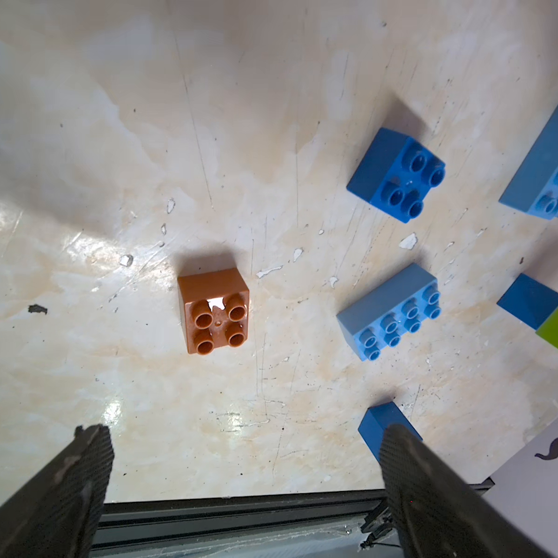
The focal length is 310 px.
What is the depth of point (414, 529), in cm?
8.0
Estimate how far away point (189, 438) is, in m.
0.222
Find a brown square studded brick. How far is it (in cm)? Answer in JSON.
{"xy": [215, 299], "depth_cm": 14.3}
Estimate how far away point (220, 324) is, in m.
0.151
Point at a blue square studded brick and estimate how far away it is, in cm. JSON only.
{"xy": [398, 173], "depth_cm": 14.2}
